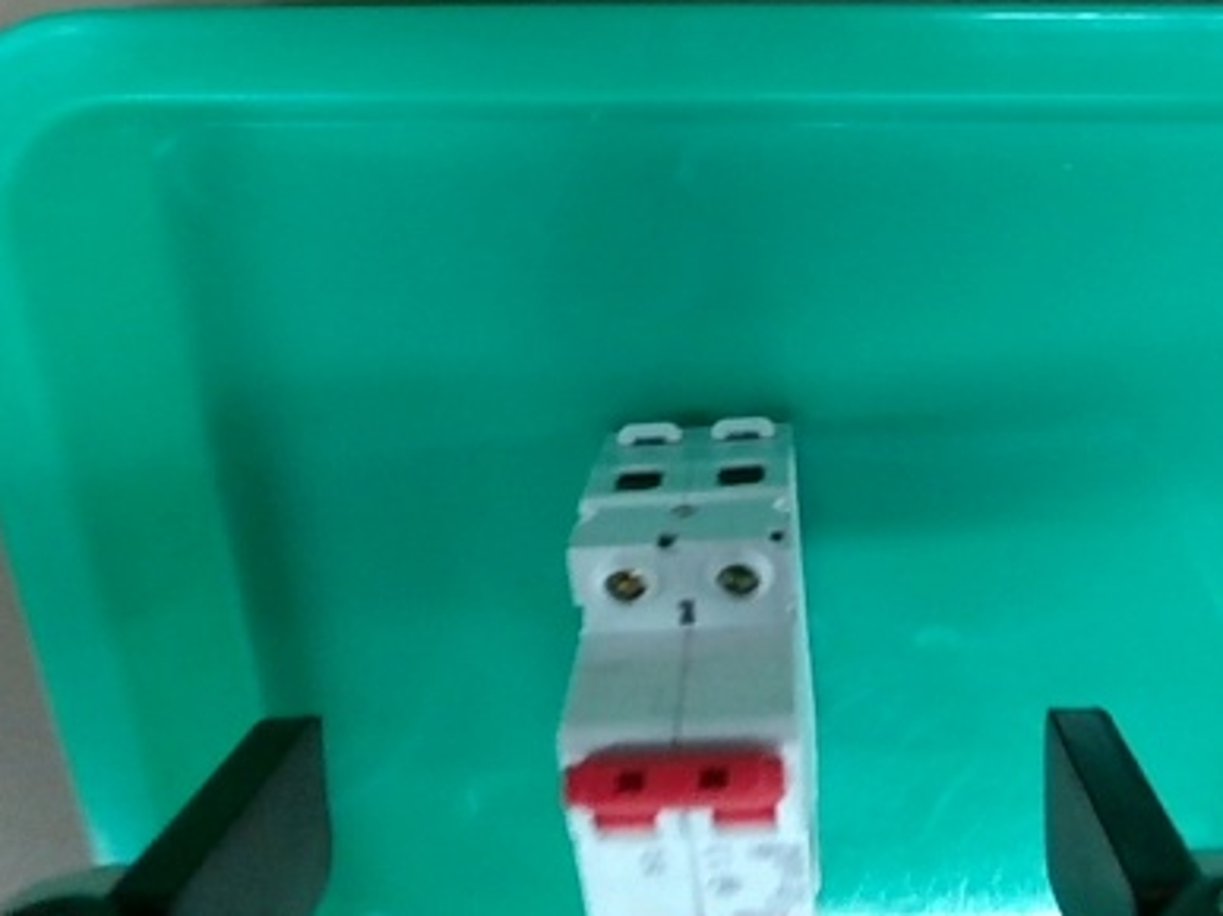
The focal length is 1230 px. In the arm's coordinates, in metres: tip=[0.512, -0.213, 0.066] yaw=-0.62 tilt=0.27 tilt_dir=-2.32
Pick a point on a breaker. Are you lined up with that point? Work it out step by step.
Breaker: at (684, 636)
Where the gripper would land: (701, 597)
Gap right in the image ≈ -0.003 m
Gap up in the image ≈ -0.006 m
Image right, in the arm's axes = (cos(yaw), sin(yaw)) = (cos(-0.62), sin(-0.62)) = (0.814, -0.581)
Image up, in the arm's axes = (-sin(yaw), cos(yaw)) = (0.581, 0.814)
Move = gap right × image right + gap up × image up = -0.003 × (0.814, -0.581) + (-0.006) × (0.581, 0.814) = (-0.006, -0.003) m
Target = tip + move = (0.512, -0.213) + (-0.006, -0.003) = (0.506, -0.216) m
Distance to move = √((-0.006)² + (-0.003)²) = 0.007 m
Lined up (within 0.02 m)? 0.007 < 0.02, so yes
